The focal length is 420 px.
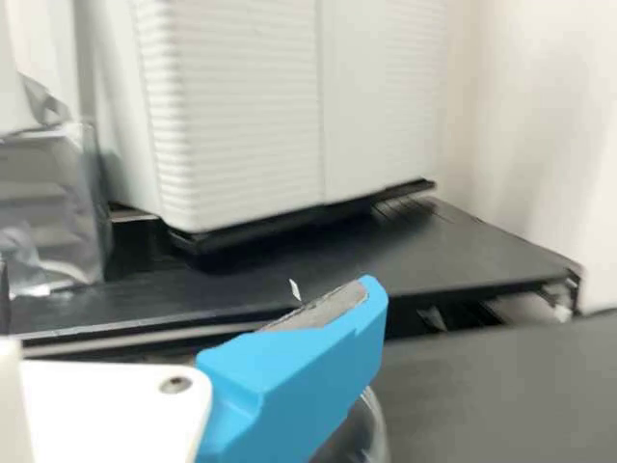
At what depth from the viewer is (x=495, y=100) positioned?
45.2 centimetres

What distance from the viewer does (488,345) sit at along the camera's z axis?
209 mm

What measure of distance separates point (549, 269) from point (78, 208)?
1.118 ft

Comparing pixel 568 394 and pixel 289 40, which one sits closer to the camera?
pixel 568 394

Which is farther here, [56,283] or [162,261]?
[162,261]

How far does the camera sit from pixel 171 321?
0.263 metres

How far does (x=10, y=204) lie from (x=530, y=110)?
441 mm

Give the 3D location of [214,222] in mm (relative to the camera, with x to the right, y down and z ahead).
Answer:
(-72, -7, 307)

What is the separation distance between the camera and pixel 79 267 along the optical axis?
1.037 feet

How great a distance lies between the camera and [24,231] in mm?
300

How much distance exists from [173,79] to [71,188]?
0.355ft

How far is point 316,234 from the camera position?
403 millimetres

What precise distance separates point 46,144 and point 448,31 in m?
0.386

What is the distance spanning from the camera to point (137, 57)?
29.4 cm

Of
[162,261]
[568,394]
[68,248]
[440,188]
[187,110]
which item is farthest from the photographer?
[440,188]

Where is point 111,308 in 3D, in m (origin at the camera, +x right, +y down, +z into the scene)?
(-0.135, 0.052, 0.284)

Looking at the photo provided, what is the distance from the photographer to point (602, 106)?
13.05 inches

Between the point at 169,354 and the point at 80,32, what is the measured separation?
29.2 cm

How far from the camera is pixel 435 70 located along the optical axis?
441 mm

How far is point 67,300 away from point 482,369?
0.272 meters

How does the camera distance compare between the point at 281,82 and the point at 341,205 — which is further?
the point at 341,205

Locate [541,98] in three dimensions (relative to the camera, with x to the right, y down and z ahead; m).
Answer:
(0.210, -0.122, 0.390)

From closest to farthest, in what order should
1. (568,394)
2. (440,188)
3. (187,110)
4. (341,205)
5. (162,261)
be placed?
(568,394), (187,110), (162,261), (341,205), (440,188)
